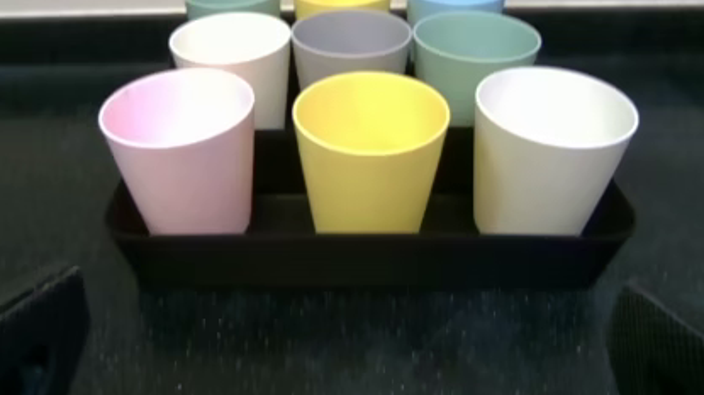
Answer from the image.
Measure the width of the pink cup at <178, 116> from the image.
0.067 m.

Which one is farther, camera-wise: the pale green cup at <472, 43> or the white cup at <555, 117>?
The pale green cup.

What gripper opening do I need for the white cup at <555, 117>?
0.064 m.

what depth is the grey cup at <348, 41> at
0.373 m.

